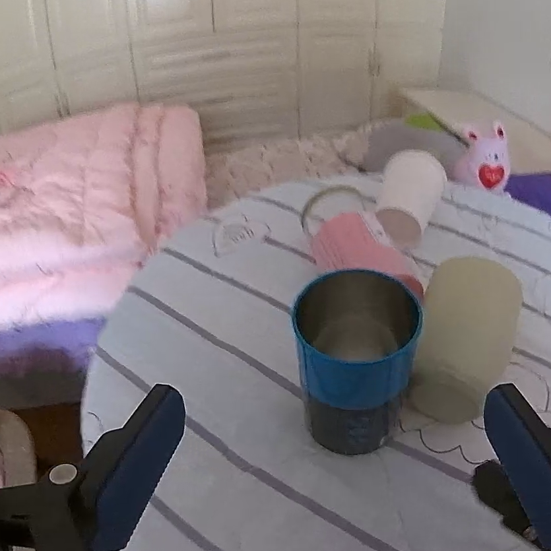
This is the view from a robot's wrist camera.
Query: Which side of the white paper cup seen at (415, 179) would you tap to send it toward the middle of the picture, right or left?
A. left
B. right
Result: B. right
Query: If a background remover erased everything farther away than the nearer of the blue metal cup seen at (357, 322) and the white paper cup seen at (415, 179), would the blue metal cup seen at (357, 322) survive?
A. no
B. yes
Result: B. yes
Query: For the white paper cup seen at (415, 179) and the blue metal cup seen at (357, 322) to be equally far from the camera by moving only the white paper cup seen at (415, 179), should the white paper cup seen at (415, 179) go toward the camera or away from the camera?
A. toward the camera
B. away from the camera
Result: A. toward the camera
Query: If you stood opposite the camera facing the lens, which side is the white paper cup seen at (415, 179) on, left or right?
A. right
B. left
Result: B. left
Query: For a loop over y counting up from 0 in top-left-origin pixel coordinates, which is reached first, the white paper cup seen at (415, 179) or the blue metal cup seen at (357, 322)?
A. the white paper cup
B. the blue metal cup
Result: A. the white paper cup
